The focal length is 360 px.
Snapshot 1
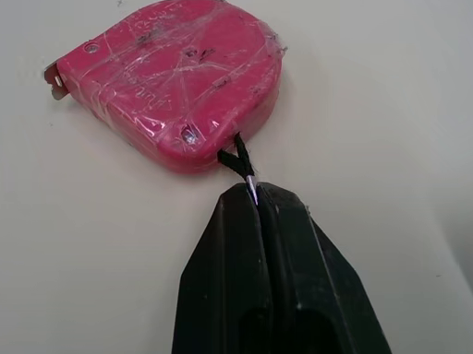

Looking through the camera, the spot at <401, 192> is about 10.6 centimeters away.
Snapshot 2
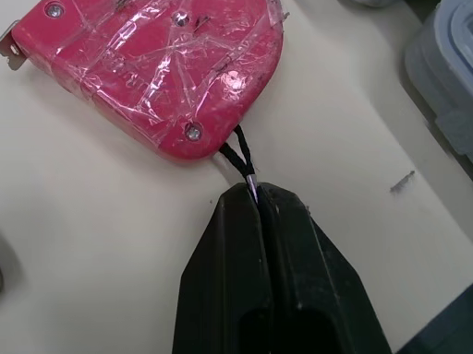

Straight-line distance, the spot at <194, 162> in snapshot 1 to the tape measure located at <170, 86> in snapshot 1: 2.5 centimeters.
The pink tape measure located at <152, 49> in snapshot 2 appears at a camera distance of 8.7 centimeters.
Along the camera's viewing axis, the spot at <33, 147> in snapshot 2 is 9.9 centimeters out.
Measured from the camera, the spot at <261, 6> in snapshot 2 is 9.3 centimeters away.
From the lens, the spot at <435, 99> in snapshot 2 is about 10.6 centimeters away.
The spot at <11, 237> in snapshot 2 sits 9.6 centimeters from the camera.
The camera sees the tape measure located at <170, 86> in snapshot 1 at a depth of 10.6 centimeters.
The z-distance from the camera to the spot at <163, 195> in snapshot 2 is 10.1 centimeters.
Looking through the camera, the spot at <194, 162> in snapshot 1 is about 10.1 centimeters away.
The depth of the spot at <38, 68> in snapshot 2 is 10.3 centimeters.
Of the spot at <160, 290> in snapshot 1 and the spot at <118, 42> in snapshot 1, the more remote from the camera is the spot at <118, 42> in snapshot 1.
